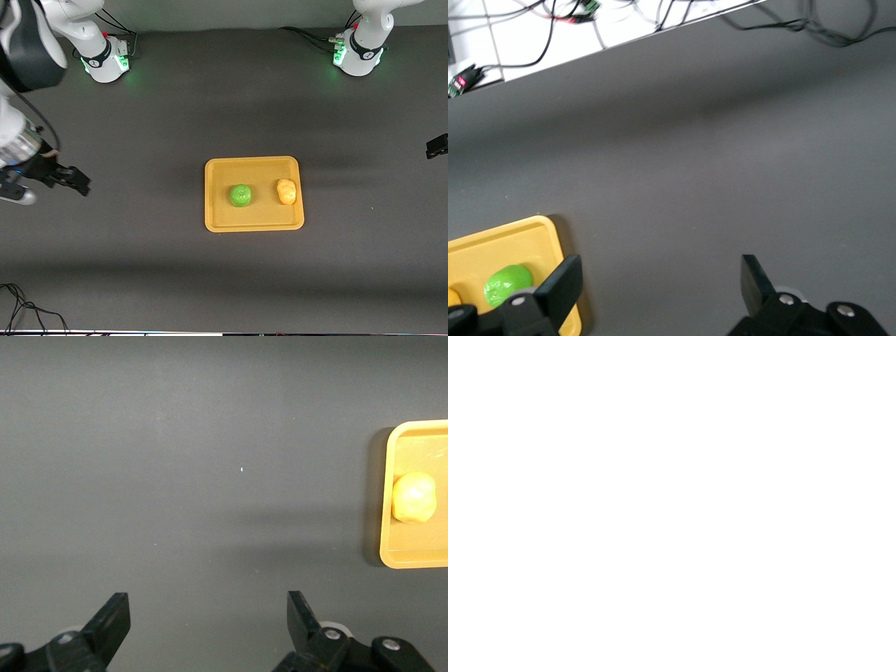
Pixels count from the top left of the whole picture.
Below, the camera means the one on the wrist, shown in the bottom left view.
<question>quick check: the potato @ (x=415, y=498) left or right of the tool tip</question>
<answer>right</answer>
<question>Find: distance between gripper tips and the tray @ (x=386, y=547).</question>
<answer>44.7 cm</answer>
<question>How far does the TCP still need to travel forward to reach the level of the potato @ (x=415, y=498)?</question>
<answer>28.7 cm</answer>
